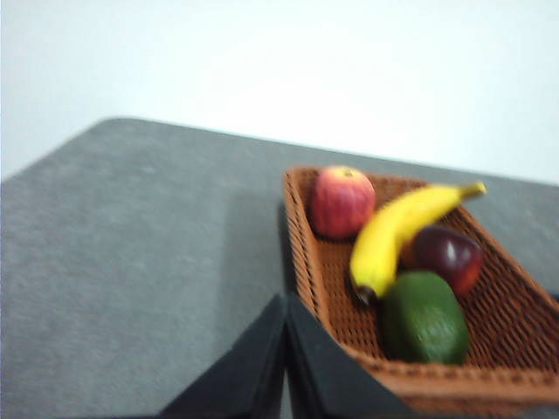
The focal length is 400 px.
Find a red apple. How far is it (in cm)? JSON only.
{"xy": [342, 201], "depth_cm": 39.7}
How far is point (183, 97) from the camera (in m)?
0.700
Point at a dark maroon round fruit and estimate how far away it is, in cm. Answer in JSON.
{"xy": [448, 257], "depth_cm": 33.5}
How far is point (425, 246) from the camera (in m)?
0.348
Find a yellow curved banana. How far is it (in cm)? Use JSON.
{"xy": [402, 232], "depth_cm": 39.0}
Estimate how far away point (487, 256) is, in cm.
36.4
